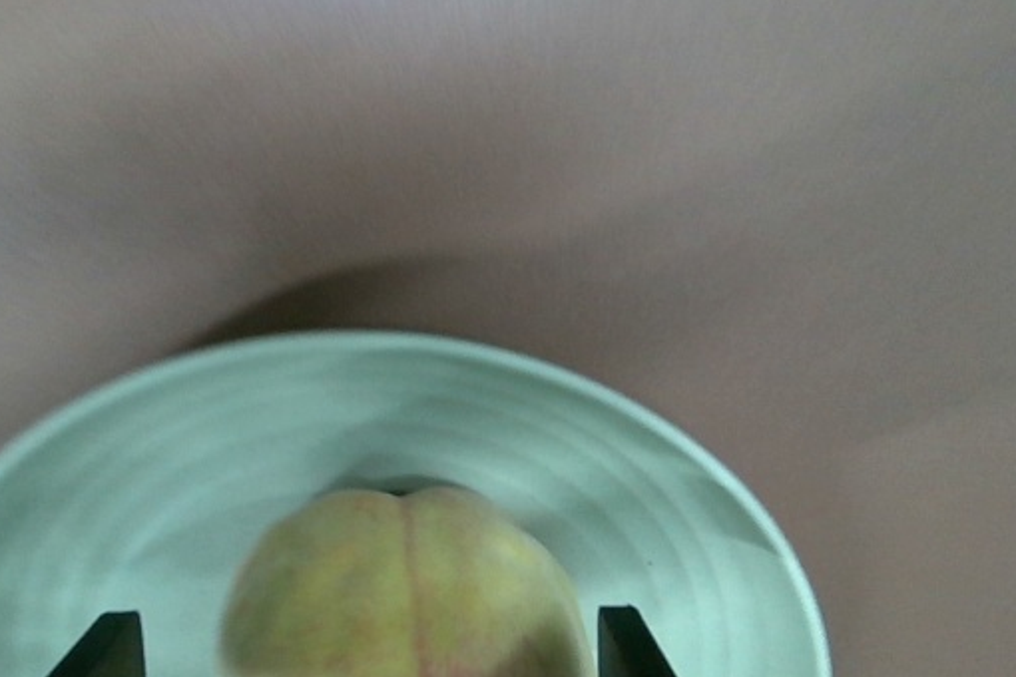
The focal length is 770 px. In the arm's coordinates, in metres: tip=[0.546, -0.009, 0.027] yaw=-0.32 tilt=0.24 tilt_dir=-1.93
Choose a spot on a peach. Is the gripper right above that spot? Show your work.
Peach: at (403, 652)
Going straight down, the gripper lands at: (372, 626)
Error right in the image ~ 0.007 m
Error up in the image ~ 0.010 m (measured in the arm's xy plane; from this camera angle, the point appears below the landing spot)
Image right, in the arm's axes = (cos(yaw), sin(yaw)) = (cos(-0.32), sin(-0.32)) = (0.949, -0.315)
Image up, in the arm's axes = (-sin(yaw), cos(yaw)) = (0.315, 0.949)
Move = error right * image right + error up * image up = 0.007 * (0.949, -0.315) + 0.010 * (0.315, 0.949) = (0.010, 0.007) m
Target = tip + move = (0.546, -0.009) + (0.010, 0.007) = (0.556, -0.002) m
Distance to move = sqrt(0.010**2 + 0.007**2) = 0.012 m
Lined up (within 0.02 m)? 0.012 < 0.02, so yes
